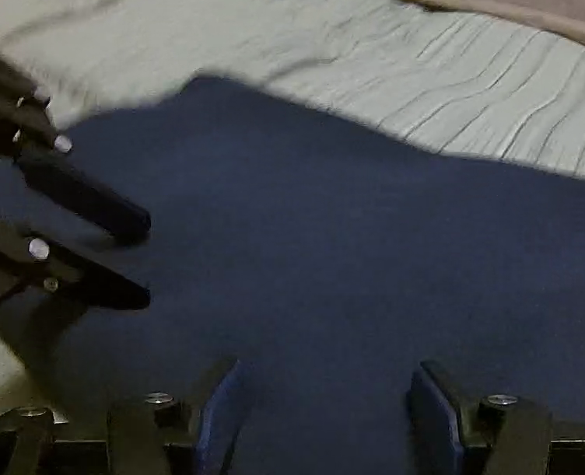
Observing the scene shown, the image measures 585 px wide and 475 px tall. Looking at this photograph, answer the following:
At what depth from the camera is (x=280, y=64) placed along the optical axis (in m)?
0.478

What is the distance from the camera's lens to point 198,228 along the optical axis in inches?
9.95

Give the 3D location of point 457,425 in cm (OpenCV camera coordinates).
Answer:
(2.9, 3.3, 9.5)

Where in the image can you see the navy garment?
(363, 258)

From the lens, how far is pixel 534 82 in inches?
18.98

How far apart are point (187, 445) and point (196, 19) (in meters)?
0.523

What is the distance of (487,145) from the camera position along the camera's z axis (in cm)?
37.3

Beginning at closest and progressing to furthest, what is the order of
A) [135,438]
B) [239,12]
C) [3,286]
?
[135,438]
[3,286]
[239,12]

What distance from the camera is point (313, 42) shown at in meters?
0.537

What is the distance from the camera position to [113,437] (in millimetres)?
83

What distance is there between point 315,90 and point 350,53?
125mm

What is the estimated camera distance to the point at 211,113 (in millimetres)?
346

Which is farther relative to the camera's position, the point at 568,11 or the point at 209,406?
the point at 568,11

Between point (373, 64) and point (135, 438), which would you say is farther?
point (373, 64)

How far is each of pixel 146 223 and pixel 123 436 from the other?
164mm

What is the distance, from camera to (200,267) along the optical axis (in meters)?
0.231

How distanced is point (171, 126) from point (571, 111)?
32.0 centimetres

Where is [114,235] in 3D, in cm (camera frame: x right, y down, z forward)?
(-7.6, -0.1, 24.0)
